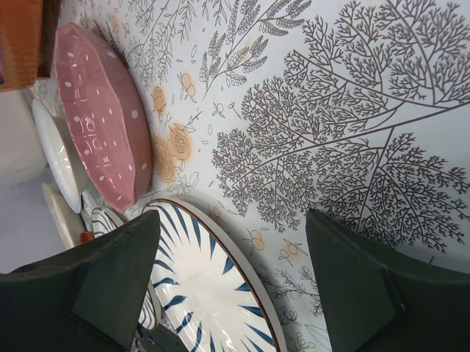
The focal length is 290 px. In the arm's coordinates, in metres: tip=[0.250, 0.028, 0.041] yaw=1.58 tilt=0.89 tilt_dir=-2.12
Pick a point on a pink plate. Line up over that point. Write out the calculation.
Pink plate: pixel (103, 109)
Where the gripper would land: (273, 195)
Error right in the image ≈ -0.222 m
Error up in the image ≈ 0.017 m
Image right, in the arm's axes = (cos(yaw), sin(yaw)) = (cos(1.58), sin(1.58)) = (-0.009, 1.000)
Image up, in the arm's axes = (-sin(yaw), cos(yaw)) = (-1.000, -0.009)
Move = error right · image right + error up · image up = -0.222 · (-0.009, 1.000) + 0.017 · (-1.000, -0.009) = (-0.015, -0.222) m
New position = tip + move = (0.250, 0.028) + (-0.015, -0.222) = (0.235, -0.194) m
Distance to move = √((-0.015)² + (-0.222)²) = 0.223 m
Lined up before moving (within 0.02 m)? 0.223 ≥ 0.02, so no
